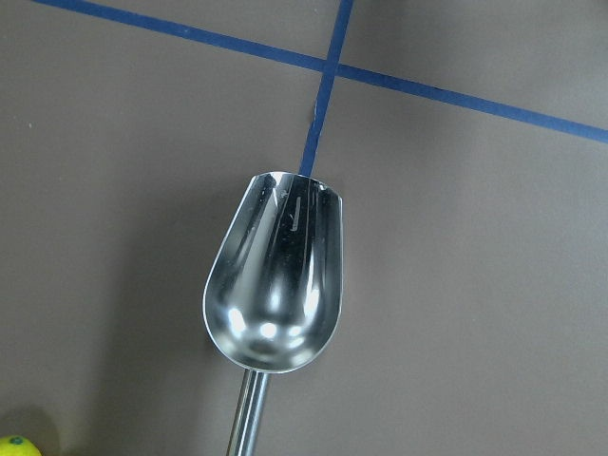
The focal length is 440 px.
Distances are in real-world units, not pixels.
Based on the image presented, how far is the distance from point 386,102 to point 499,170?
0.350 feet

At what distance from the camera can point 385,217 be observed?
352 millimetres

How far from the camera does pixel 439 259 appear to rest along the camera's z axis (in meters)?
0.353

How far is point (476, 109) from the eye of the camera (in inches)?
13.92

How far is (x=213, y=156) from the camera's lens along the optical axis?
1.144 feet

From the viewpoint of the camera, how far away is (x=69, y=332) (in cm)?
34.6

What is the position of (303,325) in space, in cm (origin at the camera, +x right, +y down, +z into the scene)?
(-0.1, 7.1, 31.4)

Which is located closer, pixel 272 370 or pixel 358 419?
pixel 272 370

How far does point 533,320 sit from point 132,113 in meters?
0.361

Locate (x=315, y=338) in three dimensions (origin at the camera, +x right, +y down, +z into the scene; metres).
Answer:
(0.008, 0.080, 0.313)

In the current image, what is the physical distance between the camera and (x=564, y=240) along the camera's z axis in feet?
1.167

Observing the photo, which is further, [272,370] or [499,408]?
[499,408]

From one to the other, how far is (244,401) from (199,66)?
26.0 centimetres

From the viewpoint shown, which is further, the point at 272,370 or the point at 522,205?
the point at 522,205

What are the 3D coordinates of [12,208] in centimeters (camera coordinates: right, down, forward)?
(-23.0, -1.4, 34.5)

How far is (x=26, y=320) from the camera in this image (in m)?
0.345

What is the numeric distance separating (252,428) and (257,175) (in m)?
0.192

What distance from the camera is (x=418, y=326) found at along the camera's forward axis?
35.3 cm

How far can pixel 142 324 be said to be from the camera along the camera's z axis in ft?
1.140

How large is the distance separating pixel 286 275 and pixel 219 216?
0.253ft

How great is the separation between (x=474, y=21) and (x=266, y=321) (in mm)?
288
